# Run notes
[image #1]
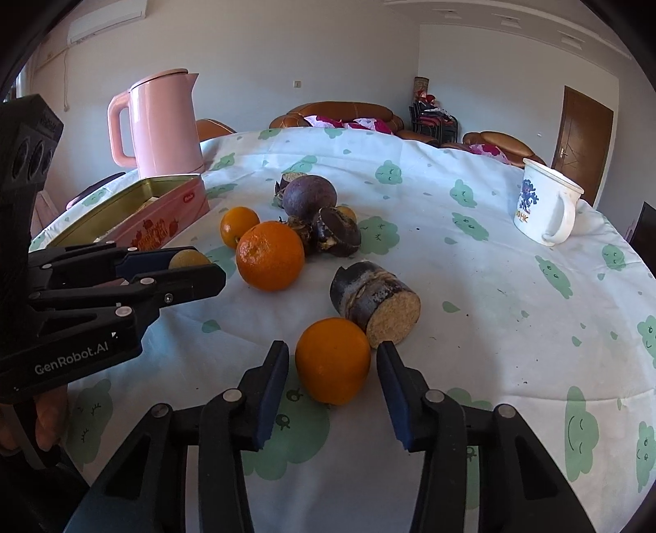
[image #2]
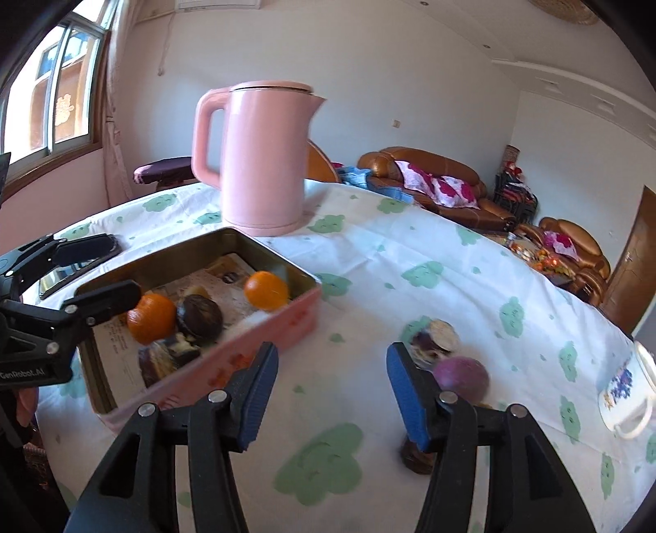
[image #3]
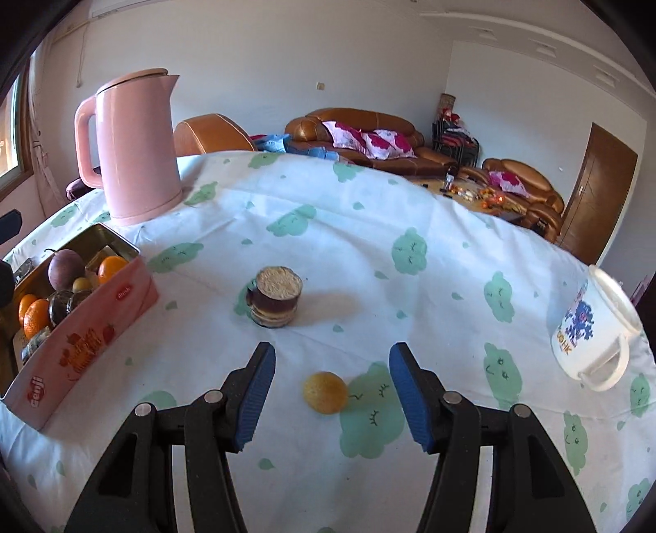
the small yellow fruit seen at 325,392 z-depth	13.5 centimetres
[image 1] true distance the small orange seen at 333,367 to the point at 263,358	5.1 centimetres
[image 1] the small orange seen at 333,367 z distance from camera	9.8 centimetres
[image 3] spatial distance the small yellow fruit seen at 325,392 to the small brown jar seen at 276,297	7.1 centimetres
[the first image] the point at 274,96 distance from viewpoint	216.4 centimetres
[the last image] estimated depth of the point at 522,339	19.9 centimetres
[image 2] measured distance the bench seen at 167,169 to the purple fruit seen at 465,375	201.2 centimetres
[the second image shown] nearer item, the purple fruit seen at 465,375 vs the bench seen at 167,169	the purple fruit
